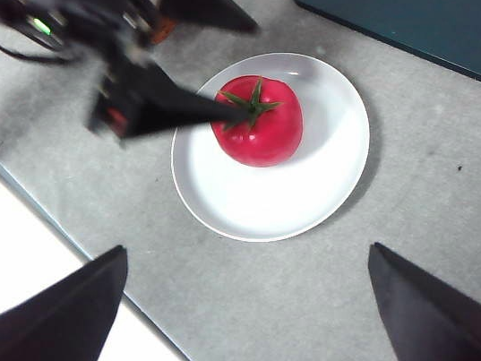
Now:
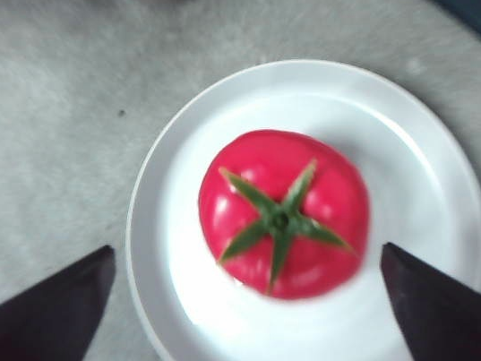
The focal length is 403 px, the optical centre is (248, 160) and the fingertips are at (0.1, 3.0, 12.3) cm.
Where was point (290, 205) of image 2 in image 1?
[254, 99]
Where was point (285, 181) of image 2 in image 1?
[250, 88]
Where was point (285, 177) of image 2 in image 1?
[250, 87]
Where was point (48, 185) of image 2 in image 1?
[112, 167]
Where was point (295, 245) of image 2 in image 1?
[259, 117]
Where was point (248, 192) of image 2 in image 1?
[235, 100]
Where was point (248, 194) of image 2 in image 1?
[235, 101]
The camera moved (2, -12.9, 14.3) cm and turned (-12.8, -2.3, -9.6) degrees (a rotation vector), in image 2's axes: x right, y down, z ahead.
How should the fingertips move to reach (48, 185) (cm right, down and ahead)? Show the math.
Match in image 1: (112, 167)
Lens distortion: small
Corrected for the turn = (112, 167) rotated by (12.8, 2.3, 9.6) degrees = (135, 55)
Parallax in y = 55 − 185 = -130 px
Pixels from centre = 55 − 160 = -105 px
Depth = (focal length × move down − pixels from centre × move ahead) / parallax = (403 × (-12.9) − (-105) × 14.3) / (-130) = (-5198.7 − (-1501.5)) / (-130) = -3697.2 / (-130) = 28.4 cm
Right of the camera = (x − centre x) × depth / focal length = (48 − 248) × 28.4 / 403 = -14.1 cm
Down from the camera = (y − centre y) × depth / focal length = (185 − 160) × 28.4 / 403 = 1.8 cm
Offset = (right, down, depth) − fingertips = (-14.1, 1.8, 28.4) − (0.1, 3.0, 12.3) = (-14.2, -1.2, 16.1) cm
Between the fingers? no
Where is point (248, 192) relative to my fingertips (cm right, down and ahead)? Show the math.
Match in image 1: (235, 100)
Lens distortion: small
Corrected for the turn = (235, 100) rotated by (12.8, 2.3, 9.6) degrees = (270, 4)
Parallax in y = 4 − 192 = -188 px
Pixels from centre = 4 − 160 = -156 px
Depth = (focal length × move down − pixels from centre × move ahead) / parallax = (403 × (-12.9) − (-156) × 14.3) / (-188) = (-5198.7 − (-2230.8)) / (-188) = -2967.9 / (-188) = 15.8 cm
Right of the camera = (x − centre x) × depth / focal length = (248 − 248) × 15.8 / 403 = 0.0 cm
Down from the camera = (y − centre y) × depth / focal length = (192 − 160) × 15.8 / 403 = 1.3 cm
Offset = (right, down, depth) − fingertips = (0.0, 1.3, 15.8) − (0.1, 3.0, 12.3) = (-0.1, -1.7, 3.5) cm
Between the fingers? no
